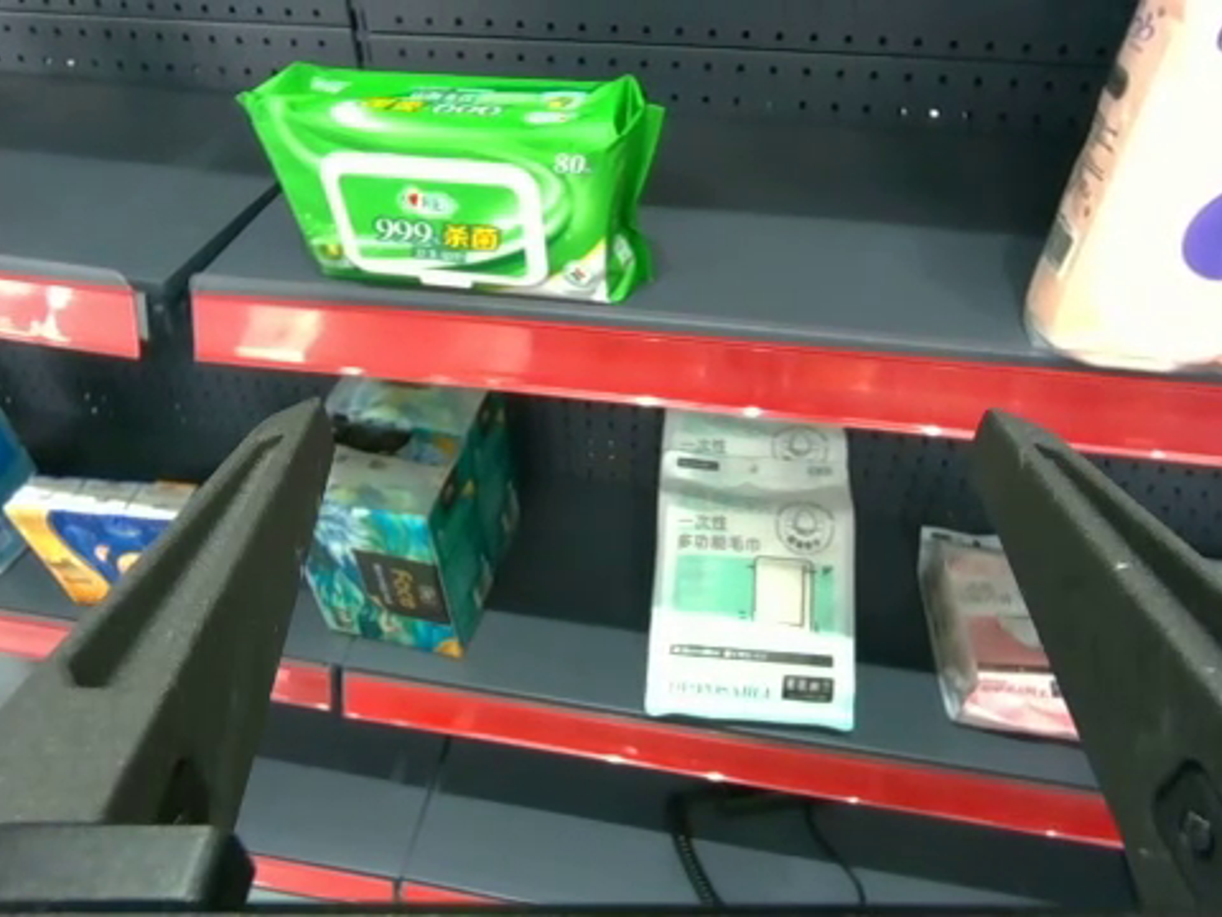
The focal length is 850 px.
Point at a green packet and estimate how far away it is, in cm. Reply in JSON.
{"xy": [462, 179], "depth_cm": 39.1}
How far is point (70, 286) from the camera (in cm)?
45.4
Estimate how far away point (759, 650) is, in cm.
67.1
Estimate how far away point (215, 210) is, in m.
0.509
